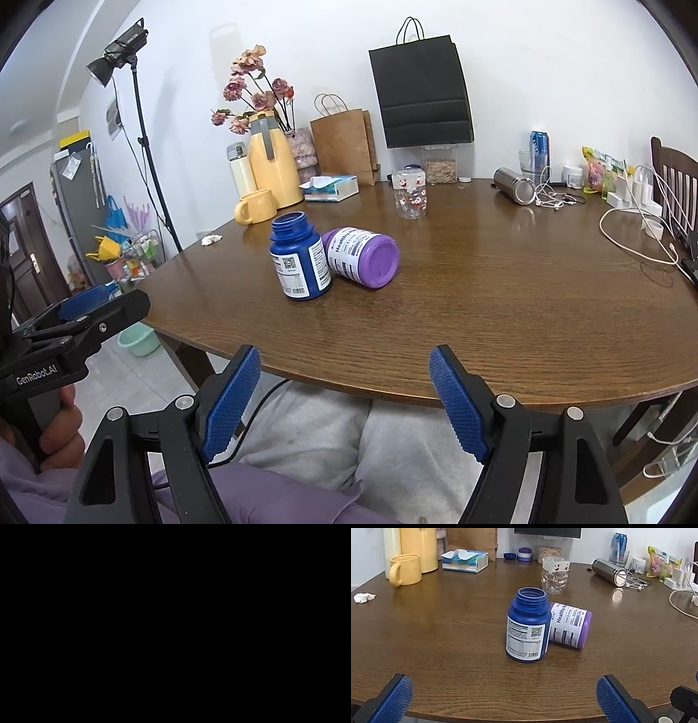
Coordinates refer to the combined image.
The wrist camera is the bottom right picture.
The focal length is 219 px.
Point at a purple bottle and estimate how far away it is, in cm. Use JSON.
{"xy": [569, 625], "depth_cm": 31.7}
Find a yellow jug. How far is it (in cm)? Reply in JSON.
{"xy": [417, 528], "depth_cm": 61.0}
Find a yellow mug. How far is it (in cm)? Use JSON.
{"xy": [405, 568], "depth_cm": 56.2}
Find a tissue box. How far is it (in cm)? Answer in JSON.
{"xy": [464, 560], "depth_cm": 66.2}
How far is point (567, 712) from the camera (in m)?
0.228
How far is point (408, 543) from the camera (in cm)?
62.6
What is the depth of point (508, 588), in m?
0.580
